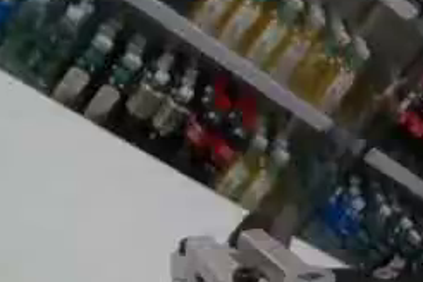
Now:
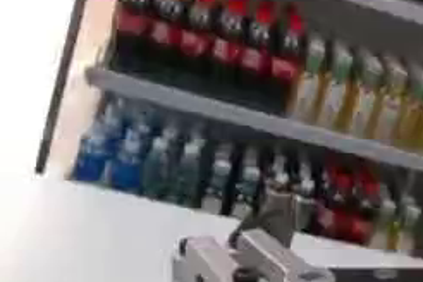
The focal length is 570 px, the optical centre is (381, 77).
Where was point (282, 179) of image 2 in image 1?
[162, 78]
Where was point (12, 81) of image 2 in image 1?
out of view
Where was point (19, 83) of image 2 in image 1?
out of view
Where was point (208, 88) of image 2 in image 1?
out of view
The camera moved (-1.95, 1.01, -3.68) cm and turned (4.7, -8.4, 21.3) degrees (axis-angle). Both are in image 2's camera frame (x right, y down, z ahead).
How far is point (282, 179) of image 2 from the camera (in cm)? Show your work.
Match in image 1: (162, 78)
Lens distortion: small
With the camera's turn undone = (162, 78) rotated by (-4.7, 8.4, -21.3) degrees = (273, 185)
Parallax in x = 273 - 282 = -9 px, too small to triangulate
Depth by eye ≈ 138.2 cm
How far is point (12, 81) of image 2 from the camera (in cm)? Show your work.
Match in image 1: out of view, so can't triangulate
Depth by eye ≈ 176.2 cm
